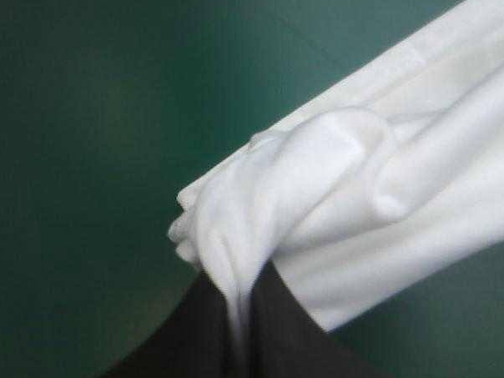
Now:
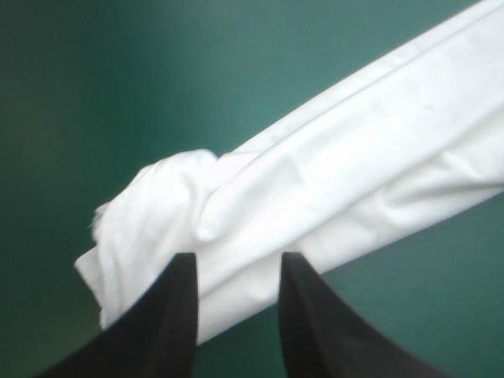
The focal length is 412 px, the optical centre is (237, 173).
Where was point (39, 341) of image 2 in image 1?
[127, 295]
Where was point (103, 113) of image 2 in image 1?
[196, 33]
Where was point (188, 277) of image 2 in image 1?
on the gripper
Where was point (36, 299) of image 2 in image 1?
[123, 246]
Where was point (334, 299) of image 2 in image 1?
on the gripper
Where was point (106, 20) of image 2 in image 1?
out of view
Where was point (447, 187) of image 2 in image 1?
out of view
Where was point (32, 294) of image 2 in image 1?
[119, 242]
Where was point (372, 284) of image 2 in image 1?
out of view
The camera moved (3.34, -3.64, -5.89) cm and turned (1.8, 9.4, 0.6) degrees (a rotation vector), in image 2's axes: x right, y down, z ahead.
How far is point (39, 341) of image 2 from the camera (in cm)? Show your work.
Match in image 1: (127, 295)
Lens distortion: small
Corrected for the turn = (127, 295) rotated by (-1.8, -9.4, -0.6) degrees = (50, 319)
Shift in y = 319 − 341 = -22 px
Pixels from centre = 319 − 173 = 146 px
Depth = (focal length × move down − pixels from centre × move ahead) ÷ shift = (412 × (-3.64) − 146 × (-5.89)) ÷ (-22) = (-1499.68 − (-859.94)) ÷ (-22) = -639.74 ÷ (-22) = 29.1 cm
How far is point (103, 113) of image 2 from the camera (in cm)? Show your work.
Match in image 1: (196, 33)
Lens distortion: small
Corrected for the turn = (196, 33) rotated by (-1.8, -9.4, -0.6) degrees = (125, 44)
Shift in y = 44 − 113 = -69 px
Pixels from centre = 44 − 173 = -129 px
Depth = (focal length × move down − pixels from centre × move ahead) ÷ shift = (412 × (-3.64) − (-129) × (-5.89)) ÷ (-69) = (-1499.68 − 759.81) ÷ (-69) = -2259.49 ÷ (-69) = 32.7 cm
